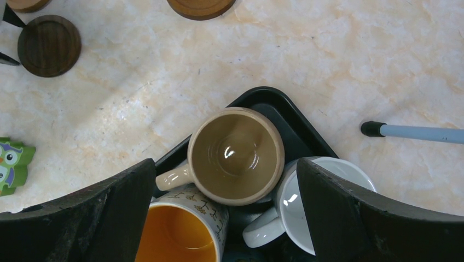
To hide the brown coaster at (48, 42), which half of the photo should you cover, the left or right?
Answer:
Left
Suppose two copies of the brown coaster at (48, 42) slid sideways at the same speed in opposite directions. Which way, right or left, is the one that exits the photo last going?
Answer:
Right
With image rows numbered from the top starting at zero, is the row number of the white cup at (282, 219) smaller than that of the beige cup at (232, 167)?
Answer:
No
